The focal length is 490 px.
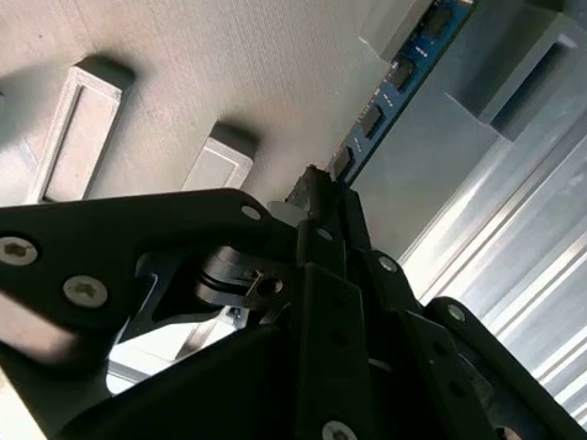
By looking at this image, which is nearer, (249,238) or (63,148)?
(249,238)

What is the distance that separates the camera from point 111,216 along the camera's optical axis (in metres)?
0.093

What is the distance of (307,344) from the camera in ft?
0.262

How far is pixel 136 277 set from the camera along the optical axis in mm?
91

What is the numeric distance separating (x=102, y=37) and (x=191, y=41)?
2.9 cm

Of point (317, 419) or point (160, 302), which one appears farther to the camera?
point (160, 302)

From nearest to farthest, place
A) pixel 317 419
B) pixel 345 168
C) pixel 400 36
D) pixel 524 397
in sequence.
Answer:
pixel 317 419
pixel 524 397
pixel 400 36
pixel 345 168

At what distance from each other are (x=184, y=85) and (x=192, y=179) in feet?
0.105

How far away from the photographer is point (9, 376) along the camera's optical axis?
6.8 centimetres

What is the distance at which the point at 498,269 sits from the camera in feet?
0.685

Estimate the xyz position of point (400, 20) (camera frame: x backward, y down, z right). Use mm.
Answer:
(-136, -55, 29)

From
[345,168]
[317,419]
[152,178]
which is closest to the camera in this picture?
[317,419]

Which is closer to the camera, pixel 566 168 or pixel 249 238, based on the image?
pixel 249 238

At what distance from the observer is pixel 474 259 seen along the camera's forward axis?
0.206 m

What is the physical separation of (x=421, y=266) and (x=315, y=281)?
12.3 cm

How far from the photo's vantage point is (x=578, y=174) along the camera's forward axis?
0.188 metres

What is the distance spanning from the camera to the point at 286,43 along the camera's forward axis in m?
0.159

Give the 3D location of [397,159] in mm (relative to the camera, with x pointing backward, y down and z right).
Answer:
(-180, -22, 38)

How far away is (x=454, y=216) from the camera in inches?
7.71

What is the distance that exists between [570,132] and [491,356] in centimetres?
10.9

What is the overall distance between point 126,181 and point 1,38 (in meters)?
0.060

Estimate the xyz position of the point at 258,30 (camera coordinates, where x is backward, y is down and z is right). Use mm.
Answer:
(-157, -60, -11)
